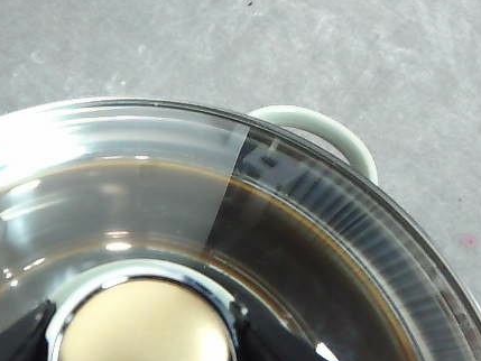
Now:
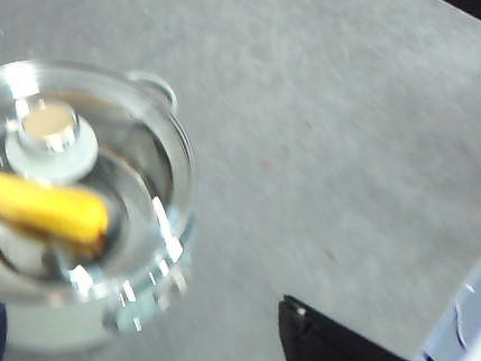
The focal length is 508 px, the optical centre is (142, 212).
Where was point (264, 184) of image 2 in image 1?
[471, 279]
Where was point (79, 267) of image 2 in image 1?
out of view
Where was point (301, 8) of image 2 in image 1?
out of view
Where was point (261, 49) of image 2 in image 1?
[409, 29]
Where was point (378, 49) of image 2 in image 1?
out of view
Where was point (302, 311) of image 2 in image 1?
on the gripper
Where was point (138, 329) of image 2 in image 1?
out of view
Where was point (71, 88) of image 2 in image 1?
[139, 150]
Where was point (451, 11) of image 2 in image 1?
out of view
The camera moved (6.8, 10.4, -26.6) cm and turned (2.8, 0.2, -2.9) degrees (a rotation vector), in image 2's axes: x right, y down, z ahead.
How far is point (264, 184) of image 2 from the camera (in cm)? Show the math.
Match in image 1: (471, 279)
Lens distortion: small
Without the rotation = (471, 279) rotated by (-2.8, -0.2, 2.9) degrees = (467, 321)
Disparity in x = 467 - 264 = 203 px
Pixels from centre = 467 - 142 = 325 px
Depth = (focal length * move right - pixels from centre * move ahead) / disparity = (508 * 6.8 - 325 * (-26.6)) / 203 = (3454.4 - (-8645)) / 203 = 12099.4 / 203 = 59.6 cm
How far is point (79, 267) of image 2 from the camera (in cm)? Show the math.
Match in image 1: out of view, so can't triangulate
Depth by eye ≈ 51.4 cm
